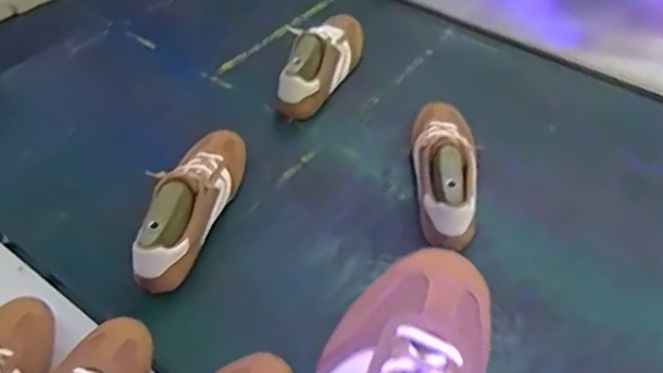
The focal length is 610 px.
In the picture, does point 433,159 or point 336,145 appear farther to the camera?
point 336,145

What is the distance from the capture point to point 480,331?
1.218 ft

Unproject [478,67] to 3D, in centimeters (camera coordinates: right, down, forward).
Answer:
(25.2, -20.2, 104.2)

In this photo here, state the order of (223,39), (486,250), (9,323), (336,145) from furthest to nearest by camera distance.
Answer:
(223,39) > (336,145) > (486,250) > (9,323)

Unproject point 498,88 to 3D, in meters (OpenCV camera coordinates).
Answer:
(0.279, -0.164, 1.020)

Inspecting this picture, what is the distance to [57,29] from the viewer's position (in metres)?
1.201

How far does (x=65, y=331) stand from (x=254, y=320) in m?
0.219

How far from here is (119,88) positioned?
1068mm

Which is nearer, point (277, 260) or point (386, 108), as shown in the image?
point (277, 260)

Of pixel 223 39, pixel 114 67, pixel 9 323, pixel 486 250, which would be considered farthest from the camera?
pixel 223 39

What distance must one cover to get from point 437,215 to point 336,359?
1.433ft

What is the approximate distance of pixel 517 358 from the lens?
718mm

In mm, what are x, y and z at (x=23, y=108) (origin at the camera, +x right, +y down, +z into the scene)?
(-498, -127, 999)

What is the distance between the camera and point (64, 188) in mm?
957

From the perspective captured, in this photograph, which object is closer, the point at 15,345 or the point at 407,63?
the point at 15,345

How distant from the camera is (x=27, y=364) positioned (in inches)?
25.42

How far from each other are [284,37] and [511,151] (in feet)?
1.615

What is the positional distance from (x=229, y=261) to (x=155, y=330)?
0.127m

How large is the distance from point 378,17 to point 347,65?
0.235 metres

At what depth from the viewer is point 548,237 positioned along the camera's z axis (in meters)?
0.840

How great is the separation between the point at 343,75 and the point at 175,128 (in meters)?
0.306

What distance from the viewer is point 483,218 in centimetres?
85.0

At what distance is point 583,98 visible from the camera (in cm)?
100.8
